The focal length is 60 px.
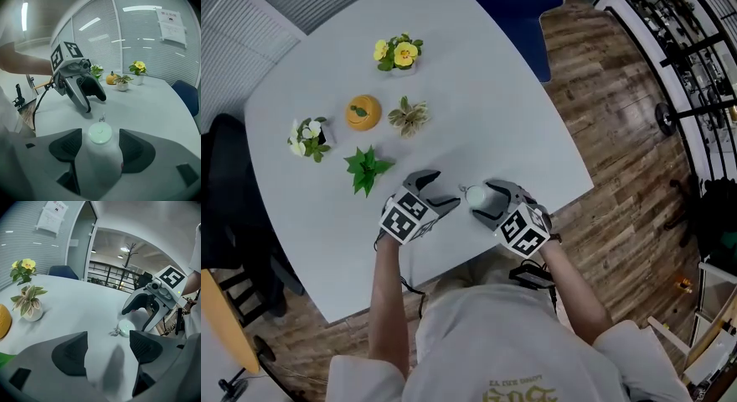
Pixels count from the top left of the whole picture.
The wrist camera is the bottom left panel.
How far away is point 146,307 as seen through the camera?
0.586 ft

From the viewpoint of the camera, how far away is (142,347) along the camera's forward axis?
4.6 centimetres

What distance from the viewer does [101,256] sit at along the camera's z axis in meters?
2.688

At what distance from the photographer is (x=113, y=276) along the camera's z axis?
87.81 inches

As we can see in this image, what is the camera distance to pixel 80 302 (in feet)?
0.717

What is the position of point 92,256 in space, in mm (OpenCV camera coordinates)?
(-502, -2369, 2701)

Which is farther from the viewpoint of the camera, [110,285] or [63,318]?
[110,285]

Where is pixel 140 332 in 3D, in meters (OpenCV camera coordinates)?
(0.053, 0.042, 0.063)

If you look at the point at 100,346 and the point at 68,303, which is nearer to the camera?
the point at 100,346

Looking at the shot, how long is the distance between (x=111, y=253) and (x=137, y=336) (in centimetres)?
359.6

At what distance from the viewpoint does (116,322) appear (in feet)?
0.543

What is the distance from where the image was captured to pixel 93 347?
10.3cm

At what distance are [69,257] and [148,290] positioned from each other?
217.9 centimetres

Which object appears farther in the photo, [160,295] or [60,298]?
[60,298]

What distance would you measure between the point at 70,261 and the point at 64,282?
70.47 inches

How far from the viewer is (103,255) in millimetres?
2653

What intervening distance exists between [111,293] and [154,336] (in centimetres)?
29.7

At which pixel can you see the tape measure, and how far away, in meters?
(126, 327), 0.143 meters
